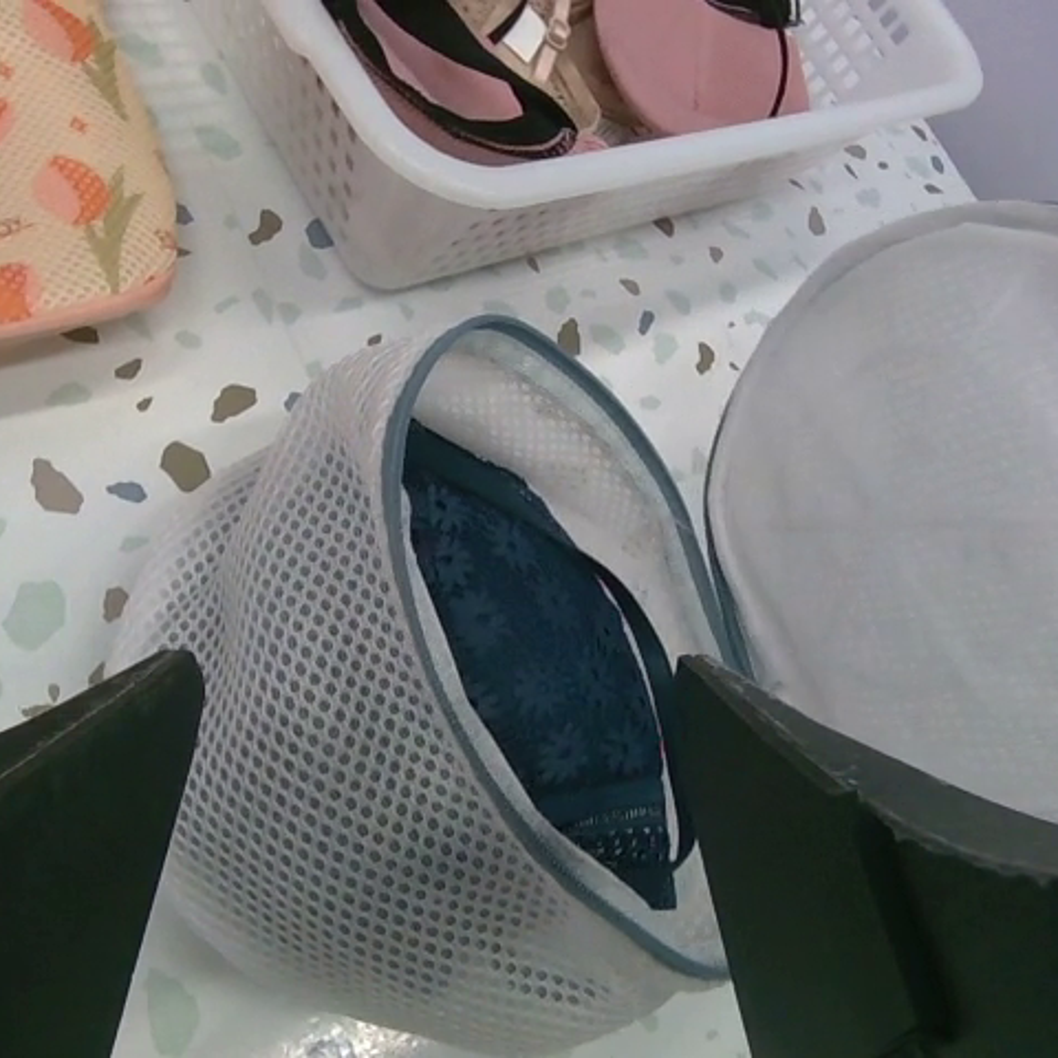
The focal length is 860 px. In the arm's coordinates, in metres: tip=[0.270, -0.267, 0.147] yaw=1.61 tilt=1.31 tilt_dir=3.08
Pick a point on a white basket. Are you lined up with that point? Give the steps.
White basket: at (413, 214)
Spot straight below the gripper: (383, 720)
Gap right in the image ≈ 0.010 m
Gap up in the image ≈ 0.173 m
Image right, in the arm's axes = (cos(yaw), sin(yaw)) = (cos(1.61), sin(1.61)) = (-0.039, 0.999)
Image up, in the arm's axes = (-sin(yaw), cos(yaw)) = (-0.999, -0.039)
Move = gap right × image right + gap up × image up = 0.010 × (-0.039, 0.999) + 0.173 × (-0.999, -0.039) = (-0.173, 0.003) m
Goal = tip + move = (0.270, -0.267) + (-0.173, 0.003) = (0.097, -0.264) m
Distance to move = √((-0.173)² + 0.003²) = 0.173 m
Lined up (within 0.02 m)? 0.173 ≥ 0.02, so no
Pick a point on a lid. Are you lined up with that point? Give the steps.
Lid: at (942, 490)
Spot straight below the gripper: (383, 720)
Gap right in the image ≈ 0.155 m
Gap up in the image ≈ 0.075 m
Image right, in the arm's axes = (cos(yaw), sin(yaw)) = (cos(1.61), sin(1.61)) = (-0.039, 0.999)
Image up, in the arm's axes = (-sin(yaw), cos(yaw)) = (-0.999, -0.039)
Move = gap right × image right + gap up × image up = 0.155 × (-0.039, 0.999) + 0.075 × (-0.999, -0.039) = (-0.081, 0.152) m
Goal = tip + move = (0.270, -0.267) + (-0.081, 0.152) = (0.189, -0.115) m
Distance to move = √((-0.081)² + 0.152²) = 0.172 m
Lined up (within 0.02 m)? 0.172 ≥ 0.02, so no
